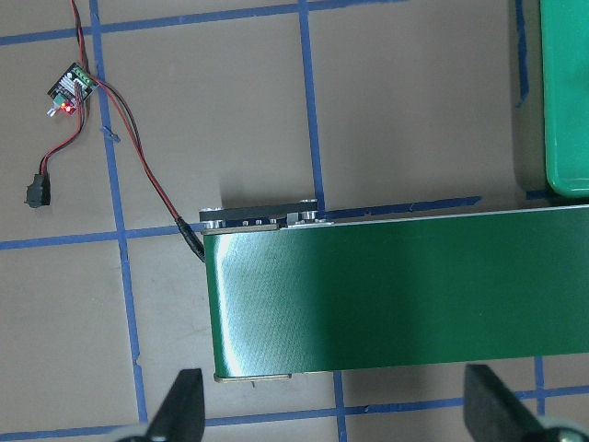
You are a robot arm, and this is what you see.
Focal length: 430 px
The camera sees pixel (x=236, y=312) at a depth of 43.5 centimeters.
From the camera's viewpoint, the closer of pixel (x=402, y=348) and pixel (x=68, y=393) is pixel (x=402, y=348).
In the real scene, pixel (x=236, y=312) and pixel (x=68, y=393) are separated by 26.3 centimeters, point to point.
